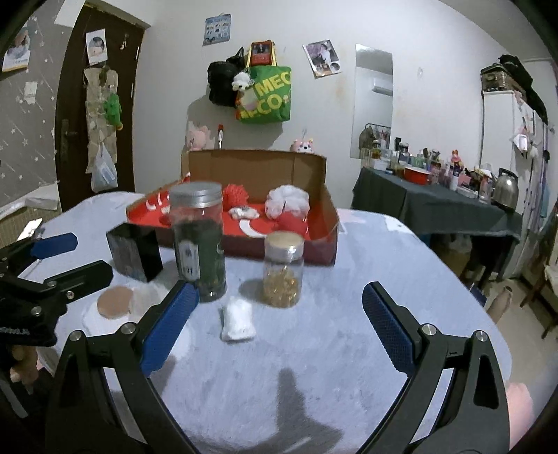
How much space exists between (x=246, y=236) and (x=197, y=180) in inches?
13.29

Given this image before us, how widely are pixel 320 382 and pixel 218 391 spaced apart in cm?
8.3

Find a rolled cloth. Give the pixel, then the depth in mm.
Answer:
[238,321], 184 mm

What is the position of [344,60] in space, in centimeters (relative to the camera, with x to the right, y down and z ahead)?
(46.6, -113.5, 113.7)

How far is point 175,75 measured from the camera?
1239 mm

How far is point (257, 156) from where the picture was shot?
0.514m

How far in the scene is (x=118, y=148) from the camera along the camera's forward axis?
1.278 metres

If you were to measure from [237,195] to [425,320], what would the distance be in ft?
1.428

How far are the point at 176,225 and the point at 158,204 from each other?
0.908 feet

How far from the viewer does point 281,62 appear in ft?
3.885

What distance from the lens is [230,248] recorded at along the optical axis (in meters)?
0.311

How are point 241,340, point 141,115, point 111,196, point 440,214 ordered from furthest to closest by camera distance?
point 141,115, point 440,214, point 111,196, point 241,340

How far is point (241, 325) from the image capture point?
0.180 meters

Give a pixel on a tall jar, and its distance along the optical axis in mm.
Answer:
[198,240], 200 mm

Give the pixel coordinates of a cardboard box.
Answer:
(324,209)

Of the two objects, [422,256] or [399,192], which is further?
[399,192]

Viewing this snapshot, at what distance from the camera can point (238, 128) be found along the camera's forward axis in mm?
1388

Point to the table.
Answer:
(383,279)

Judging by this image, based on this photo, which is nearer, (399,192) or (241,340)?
(241,340)

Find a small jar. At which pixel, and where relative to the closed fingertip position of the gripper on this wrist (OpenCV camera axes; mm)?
(283, 269), offset (5, 10, 83)

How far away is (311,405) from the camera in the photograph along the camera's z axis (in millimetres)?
120

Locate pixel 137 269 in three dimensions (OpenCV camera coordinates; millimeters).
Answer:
(-183, 61, 235)
